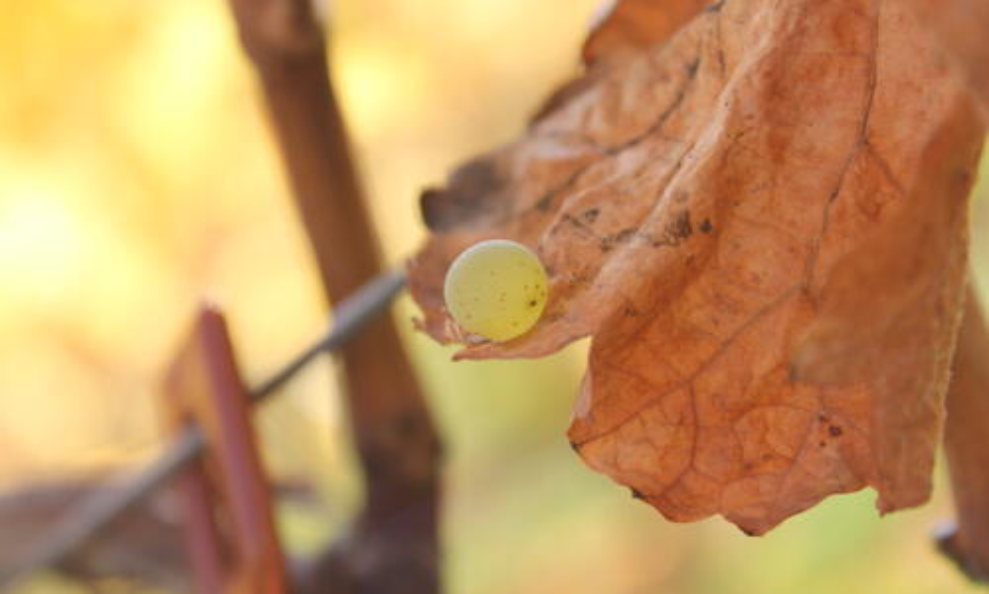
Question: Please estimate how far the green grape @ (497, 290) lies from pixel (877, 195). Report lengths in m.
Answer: Around 0.047 m, point to point.

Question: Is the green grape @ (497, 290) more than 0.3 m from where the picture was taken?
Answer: No

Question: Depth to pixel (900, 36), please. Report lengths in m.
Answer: Its depth is about 0.240 m.

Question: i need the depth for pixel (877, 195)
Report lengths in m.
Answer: I'd estimate 0.240 m.

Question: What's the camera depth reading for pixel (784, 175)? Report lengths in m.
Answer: That's 0.247 m.

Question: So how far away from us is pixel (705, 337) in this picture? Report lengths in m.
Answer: I'd say 0.248 m.

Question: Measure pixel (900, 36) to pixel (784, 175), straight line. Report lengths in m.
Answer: roughly 0.022 m

